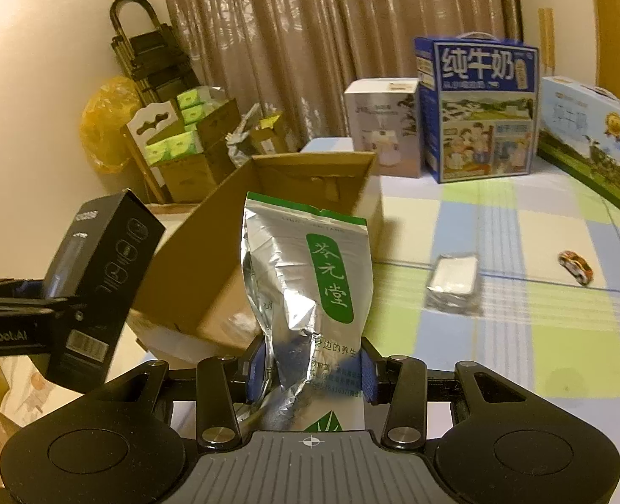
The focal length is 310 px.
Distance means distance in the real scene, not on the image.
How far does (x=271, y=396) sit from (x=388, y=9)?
63.91 inches

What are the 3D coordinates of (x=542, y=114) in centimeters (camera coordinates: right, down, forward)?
(52.9, -32.4, 53.1)

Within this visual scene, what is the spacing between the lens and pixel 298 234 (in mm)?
152

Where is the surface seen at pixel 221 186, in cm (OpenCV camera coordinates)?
(-13.0, -9.6, 44.6)

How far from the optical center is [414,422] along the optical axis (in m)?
0.06

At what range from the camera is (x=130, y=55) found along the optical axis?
4.328 ft

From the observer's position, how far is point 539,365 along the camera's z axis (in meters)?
0.27

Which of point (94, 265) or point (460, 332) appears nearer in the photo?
point (94, 265)

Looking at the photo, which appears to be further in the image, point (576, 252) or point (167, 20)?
point (167, 20)

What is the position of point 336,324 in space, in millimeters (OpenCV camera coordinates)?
(10, 28, 121)

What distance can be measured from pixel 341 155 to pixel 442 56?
9.84 inches

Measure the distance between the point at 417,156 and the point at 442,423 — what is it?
481 millimetres

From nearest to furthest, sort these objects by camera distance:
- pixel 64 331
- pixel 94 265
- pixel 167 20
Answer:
pixel 64 331, pixel 94 265, pixel 167 20

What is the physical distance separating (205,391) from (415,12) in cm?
165.6

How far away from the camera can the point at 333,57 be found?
138.9 cm

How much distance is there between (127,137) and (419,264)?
139.0 cm

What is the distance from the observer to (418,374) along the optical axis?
80 mm

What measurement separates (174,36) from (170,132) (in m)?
0.91

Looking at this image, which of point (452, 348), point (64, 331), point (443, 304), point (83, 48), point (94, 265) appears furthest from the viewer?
point (83, 48)

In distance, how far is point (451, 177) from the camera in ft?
1.85

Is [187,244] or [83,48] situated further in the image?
[83,48]

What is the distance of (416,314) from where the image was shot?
0.37 m

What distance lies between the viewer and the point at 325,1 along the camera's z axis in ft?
3.85
